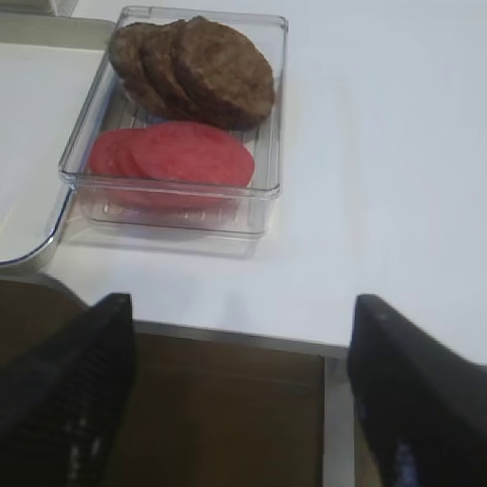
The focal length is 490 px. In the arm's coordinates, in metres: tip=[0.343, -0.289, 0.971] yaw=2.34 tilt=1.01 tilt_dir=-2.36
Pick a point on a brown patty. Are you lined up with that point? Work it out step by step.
Brown patty: pixel (220, 68)
Spot straight below the gripper: (246, 461)
Error right in the image ≈ -0.018 m
Error up in the image ≈ 0.250 m
Image right, in the arm's axes = (cos(yaw), sin(yaw)) = (cos(2.34), sin(2.34)) = (-0.696, 0.718)
Image up, in the arm's axes = (-sin(yaw), cos(yaw)) = (-0.718, -0.696)
Move = error right * image right + error up * image up = -0.018 * (-0.696, 0.718) + 0.250 * (-0.718, -0.696) = (-0.167, -0.187) m
New position = tip + move = (0.343, -0.289) + (-0.167, -0.187) = (0.176, -0.476) m
Distance to move = sqrt((-0.167)^2 + (-0.187)^2) = 0.251 m
Lined up (within 0.02 m)? 0.251 >= 0.02, so no
